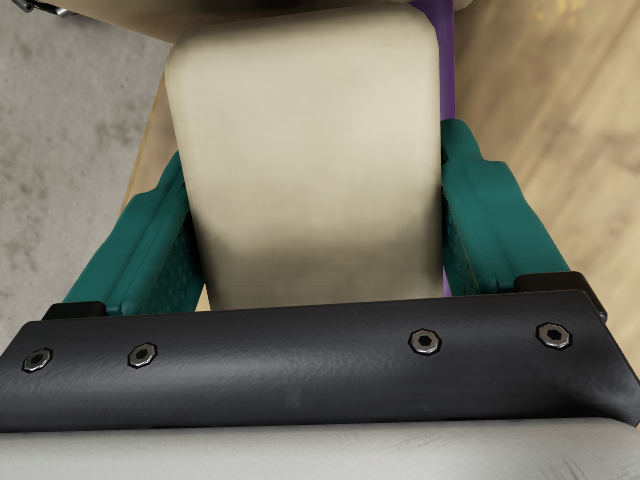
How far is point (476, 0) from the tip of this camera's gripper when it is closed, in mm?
115

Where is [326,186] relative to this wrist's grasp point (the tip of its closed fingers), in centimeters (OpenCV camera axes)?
(0.2, 1.1, -3.9)

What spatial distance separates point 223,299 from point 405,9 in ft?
0.298

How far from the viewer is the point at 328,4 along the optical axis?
0.482 feet

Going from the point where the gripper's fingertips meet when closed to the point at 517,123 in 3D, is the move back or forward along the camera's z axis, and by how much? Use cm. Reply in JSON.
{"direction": "forward", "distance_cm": 5.4}

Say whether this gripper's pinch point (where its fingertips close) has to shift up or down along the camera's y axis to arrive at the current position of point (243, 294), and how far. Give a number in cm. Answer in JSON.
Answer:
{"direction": "down", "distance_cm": 4.2}

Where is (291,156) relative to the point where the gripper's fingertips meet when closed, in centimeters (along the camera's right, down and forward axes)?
(-0.8, 0.4, -4.1)

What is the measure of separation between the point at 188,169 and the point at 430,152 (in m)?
0.064

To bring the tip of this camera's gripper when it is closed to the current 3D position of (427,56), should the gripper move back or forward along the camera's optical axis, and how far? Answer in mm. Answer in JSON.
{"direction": "back", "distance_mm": 50}

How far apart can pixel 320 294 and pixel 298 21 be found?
0.235ft

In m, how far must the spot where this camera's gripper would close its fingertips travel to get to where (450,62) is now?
0.068

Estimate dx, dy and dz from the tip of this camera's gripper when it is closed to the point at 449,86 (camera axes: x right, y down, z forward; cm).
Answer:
(5.1, -3.5, 1.6)

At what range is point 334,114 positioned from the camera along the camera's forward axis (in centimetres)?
10.7

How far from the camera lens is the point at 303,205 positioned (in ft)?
0.376

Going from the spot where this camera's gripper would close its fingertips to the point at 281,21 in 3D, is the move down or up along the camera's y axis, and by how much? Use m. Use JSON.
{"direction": "up", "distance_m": 0.028}

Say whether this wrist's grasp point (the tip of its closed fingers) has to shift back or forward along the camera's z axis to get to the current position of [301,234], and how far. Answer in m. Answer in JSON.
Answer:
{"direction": "back", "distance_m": 0.034}

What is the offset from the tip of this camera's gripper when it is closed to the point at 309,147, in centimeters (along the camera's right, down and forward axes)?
(-0.3, 0.2, -4.2)

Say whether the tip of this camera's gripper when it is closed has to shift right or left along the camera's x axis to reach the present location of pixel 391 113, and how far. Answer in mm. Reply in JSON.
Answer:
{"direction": "right", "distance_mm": 18}

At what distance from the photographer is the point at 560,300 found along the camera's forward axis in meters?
0.064

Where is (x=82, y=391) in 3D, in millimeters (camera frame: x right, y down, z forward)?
(-35, 22, 62)
